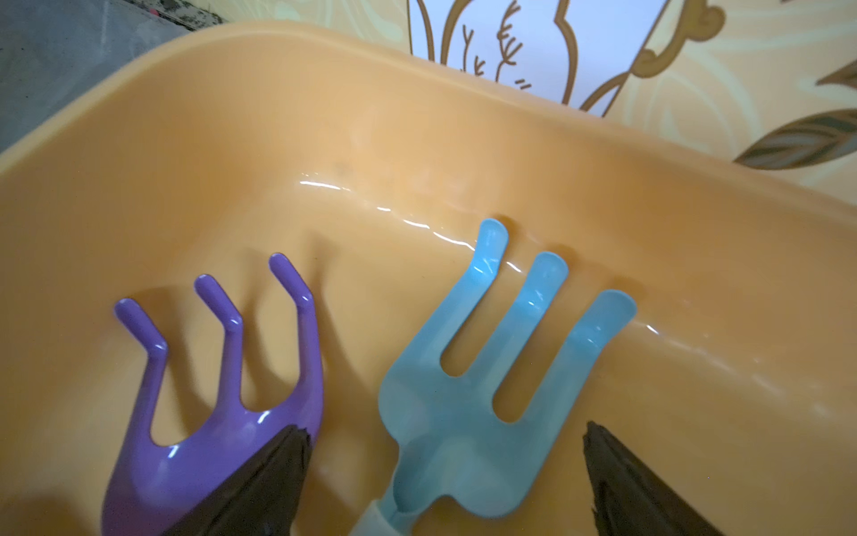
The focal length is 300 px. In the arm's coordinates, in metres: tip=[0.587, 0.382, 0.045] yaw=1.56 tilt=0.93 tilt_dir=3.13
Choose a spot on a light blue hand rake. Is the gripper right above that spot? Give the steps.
Light blue hand rake: pixel (471, 456)
Spot straight below the gripper: (435, 440)
Gap right in the picture ≈ 0.013 m
Gap up in the picture ≈ -0.005 m
Picture right, in the arm's axes = (cos(yaw), sin(yaw)) = (cos(1.56), sin(1.56)) = (0.011, 1.000)
Picture up, in the arm's axes = (-sin(yaw), cos(yaw)) = (-1.000, 0.011)
Move = gap right * picture right + gap up * picture up = 0.013 * (0.011, 1.000) + (-0.005) * (-1.000, 0.011) = (0.005, 0.013) m
Target = tip + move = (0.587, 0.382) + (0.005, 0.013) = (0.592, 0.395) m
Distance to move = sqrt(0.005^2 + 0.013^2) = 0.014 m
Lined up (within 0.02 m)? 0.014 < 0.02, so yes
